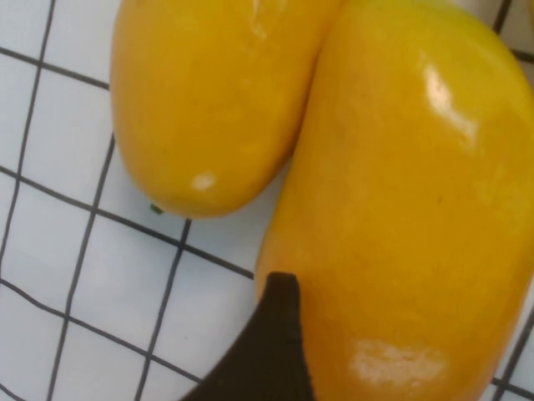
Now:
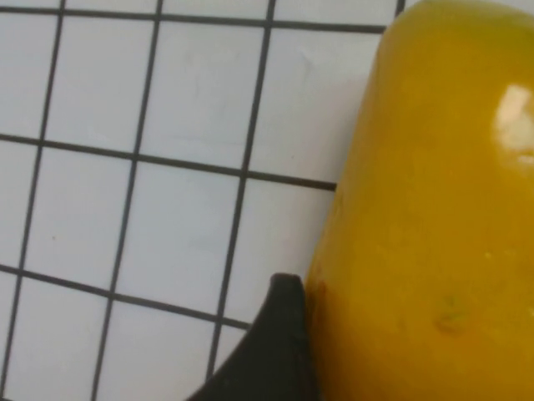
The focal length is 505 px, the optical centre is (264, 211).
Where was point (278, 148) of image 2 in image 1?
out of view
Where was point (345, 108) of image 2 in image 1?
out of view
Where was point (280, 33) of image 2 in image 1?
out of view
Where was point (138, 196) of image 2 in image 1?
out of view
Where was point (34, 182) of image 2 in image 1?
out of view
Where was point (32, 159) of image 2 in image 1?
out of view
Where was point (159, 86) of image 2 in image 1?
out of view
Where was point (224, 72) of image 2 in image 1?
out of view
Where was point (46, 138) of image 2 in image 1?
out of view
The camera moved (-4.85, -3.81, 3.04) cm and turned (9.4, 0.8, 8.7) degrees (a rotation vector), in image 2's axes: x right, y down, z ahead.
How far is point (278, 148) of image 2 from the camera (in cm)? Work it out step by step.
Same point in image 1: out of view, so can't triangulate
Depth ~ 17.2 cm
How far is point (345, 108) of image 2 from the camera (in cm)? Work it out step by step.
Same point in image 1: out of view, so can't triangulate
Depth ~ 16.4 cm
